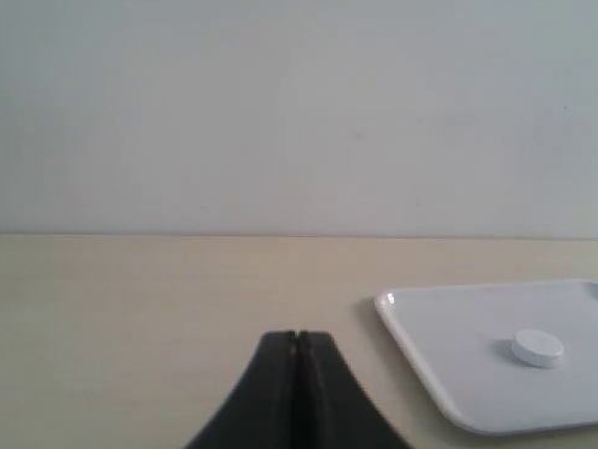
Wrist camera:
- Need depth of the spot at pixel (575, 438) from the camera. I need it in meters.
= 0.439
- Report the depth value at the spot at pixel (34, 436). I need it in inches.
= 15.9
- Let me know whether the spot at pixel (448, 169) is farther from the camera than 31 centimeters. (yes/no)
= yes
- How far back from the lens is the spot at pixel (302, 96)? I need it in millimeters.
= 621
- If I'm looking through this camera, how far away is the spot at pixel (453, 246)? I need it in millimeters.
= 727
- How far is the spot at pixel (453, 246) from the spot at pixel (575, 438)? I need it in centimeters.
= 31.5
